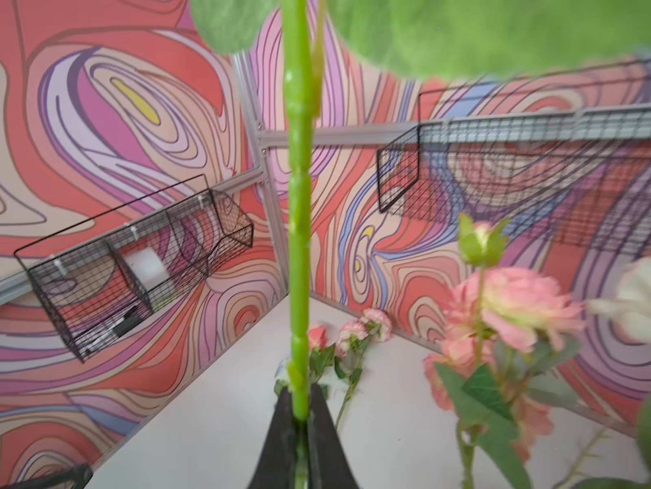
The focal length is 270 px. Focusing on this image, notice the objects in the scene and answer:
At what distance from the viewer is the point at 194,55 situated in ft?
1.898

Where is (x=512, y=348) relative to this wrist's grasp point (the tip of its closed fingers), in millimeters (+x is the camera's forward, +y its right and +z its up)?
(92, 128, -11)

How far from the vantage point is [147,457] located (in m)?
0.509

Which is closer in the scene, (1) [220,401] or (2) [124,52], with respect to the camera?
(2) [124,52]

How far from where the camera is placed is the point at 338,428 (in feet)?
1.737

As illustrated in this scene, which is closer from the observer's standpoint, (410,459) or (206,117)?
(410,459)

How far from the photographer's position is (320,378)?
621 millimetres

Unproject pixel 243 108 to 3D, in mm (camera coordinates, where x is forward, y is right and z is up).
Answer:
(694, -217, 332)

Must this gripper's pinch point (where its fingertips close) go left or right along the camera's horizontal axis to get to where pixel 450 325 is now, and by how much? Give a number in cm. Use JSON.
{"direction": "right", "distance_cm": 10.4}

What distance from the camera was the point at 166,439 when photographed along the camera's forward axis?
53.6 cm

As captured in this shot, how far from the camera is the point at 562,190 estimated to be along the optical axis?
1.463 feet

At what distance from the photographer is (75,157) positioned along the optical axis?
1.450 ft

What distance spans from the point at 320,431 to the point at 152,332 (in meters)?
0.696

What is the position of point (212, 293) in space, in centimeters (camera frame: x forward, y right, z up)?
(72.6, -31.6, -12.6)

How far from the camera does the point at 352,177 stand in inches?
25.51

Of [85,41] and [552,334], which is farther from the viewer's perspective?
[85,41]

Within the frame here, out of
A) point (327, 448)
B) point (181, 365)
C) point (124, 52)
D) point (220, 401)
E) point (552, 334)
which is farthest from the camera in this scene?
point (181, 365)

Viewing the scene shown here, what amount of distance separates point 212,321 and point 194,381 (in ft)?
0.487

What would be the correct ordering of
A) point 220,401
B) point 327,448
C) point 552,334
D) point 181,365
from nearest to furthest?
point 327,448 → point 552,334 → point 220,401 → point 181,365

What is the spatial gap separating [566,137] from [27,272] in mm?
798

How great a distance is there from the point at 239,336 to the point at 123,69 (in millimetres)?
690

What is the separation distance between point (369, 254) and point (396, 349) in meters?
0.221

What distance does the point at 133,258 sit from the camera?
450 millimetres

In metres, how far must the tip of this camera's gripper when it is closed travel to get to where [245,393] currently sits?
0.604

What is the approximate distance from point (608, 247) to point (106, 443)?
3.289 ft

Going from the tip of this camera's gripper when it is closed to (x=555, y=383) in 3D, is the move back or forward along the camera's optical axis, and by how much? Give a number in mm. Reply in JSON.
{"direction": "forward", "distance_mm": 101}

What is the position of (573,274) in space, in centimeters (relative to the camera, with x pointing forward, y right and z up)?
(48.3, 39.2, -4.5)
